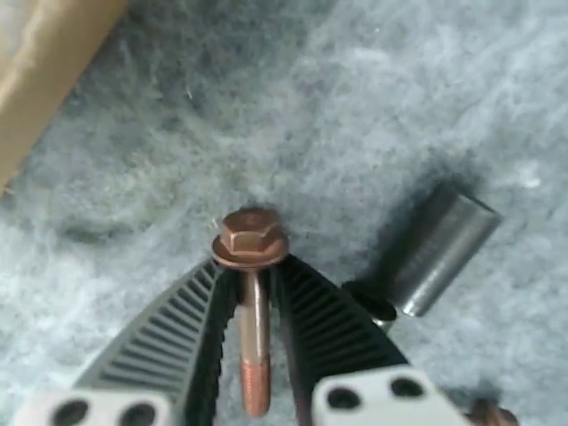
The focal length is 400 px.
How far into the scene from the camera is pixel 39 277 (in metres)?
0.117

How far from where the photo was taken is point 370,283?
0.117m

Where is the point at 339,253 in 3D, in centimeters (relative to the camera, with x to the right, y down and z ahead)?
(1.6, 1.1, 11.5)

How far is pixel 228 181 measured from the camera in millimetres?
106

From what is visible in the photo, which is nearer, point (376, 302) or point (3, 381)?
point (376, 302)

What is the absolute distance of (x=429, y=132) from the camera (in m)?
0.102

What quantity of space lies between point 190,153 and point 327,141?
3.5cm

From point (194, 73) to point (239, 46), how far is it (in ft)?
0.040

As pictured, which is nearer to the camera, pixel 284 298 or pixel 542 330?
pixel 284 298

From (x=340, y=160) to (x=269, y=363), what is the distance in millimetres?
65

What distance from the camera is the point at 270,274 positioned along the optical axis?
11.0cm

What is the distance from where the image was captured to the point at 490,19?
0.092 meters

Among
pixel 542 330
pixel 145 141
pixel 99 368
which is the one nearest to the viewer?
pixel 99 368

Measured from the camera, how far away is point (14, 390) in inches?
5.27

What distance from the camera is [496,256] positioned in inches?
4.52

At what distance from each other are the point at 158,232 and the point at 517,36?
0.102 m

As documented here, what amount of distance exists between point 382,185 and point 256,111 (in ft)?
0.126

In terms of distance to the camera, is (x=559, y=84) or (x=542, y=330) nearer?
(x=559, y=84)

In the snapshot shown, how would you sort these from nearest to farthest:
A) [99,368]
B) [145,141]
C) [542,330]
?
1. [99,368]
2. [145,141]
3. [542,330]

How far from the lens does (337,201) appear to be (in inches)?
4.27

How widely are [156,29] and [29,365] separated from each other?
0.112m

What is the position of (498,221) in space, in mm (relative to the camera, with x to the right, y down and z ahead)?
(50, 2, 95)

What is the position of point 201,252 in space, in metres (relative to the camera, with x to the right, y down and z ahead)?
(-0.024, 0.011, 0.114)
